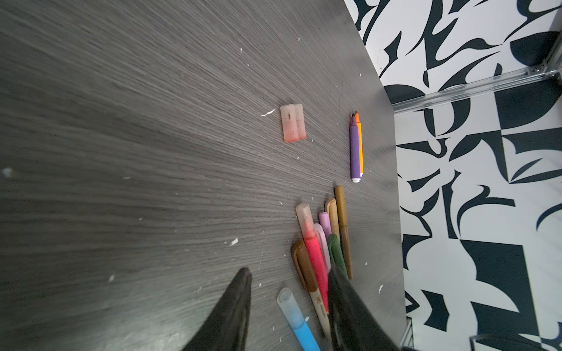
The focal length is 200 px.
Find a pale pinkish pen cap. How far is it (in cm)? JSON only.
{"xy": [325, 216], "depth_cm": 25.0}
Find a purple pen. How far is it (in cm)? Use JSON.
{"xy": [354, 129], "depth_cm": 36.8}
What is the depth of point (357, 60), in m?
0.46
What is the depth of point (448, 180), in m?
0.68
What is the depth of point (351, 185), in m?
0.36
